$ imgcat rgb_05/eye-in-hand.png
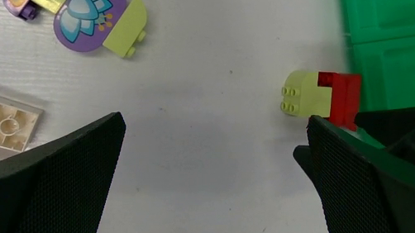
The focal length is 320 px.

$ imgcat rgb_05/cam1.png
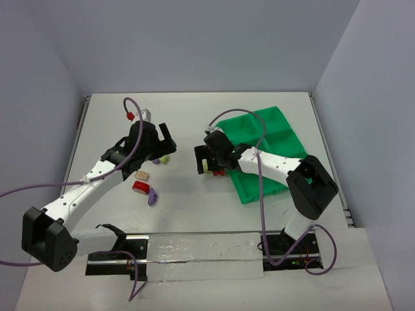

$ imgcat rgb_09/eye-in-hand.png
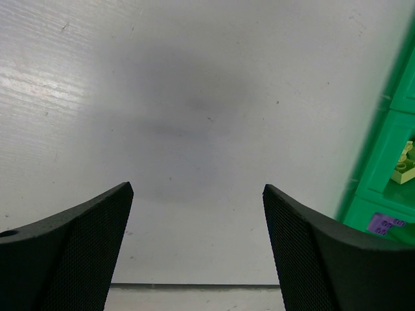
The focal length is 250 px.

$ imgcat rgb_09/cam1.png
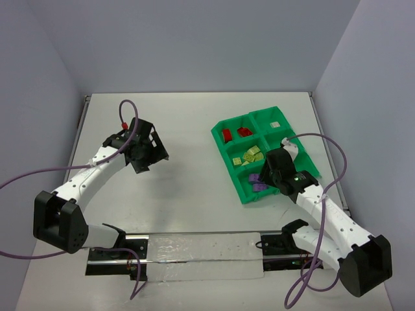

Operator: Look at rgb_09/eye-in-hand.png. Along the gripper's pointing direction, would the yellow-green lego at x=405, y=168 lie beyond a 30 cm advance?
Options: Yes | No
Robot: No
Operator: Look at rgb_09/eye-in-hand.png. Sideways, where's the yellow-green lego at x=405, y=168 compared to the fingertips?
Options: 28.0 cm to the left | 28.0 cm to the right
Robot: 28.0 cm to the right
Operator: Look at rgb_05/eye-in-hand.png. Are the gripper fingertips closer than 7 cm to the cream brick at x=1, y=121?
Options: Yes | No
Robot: No
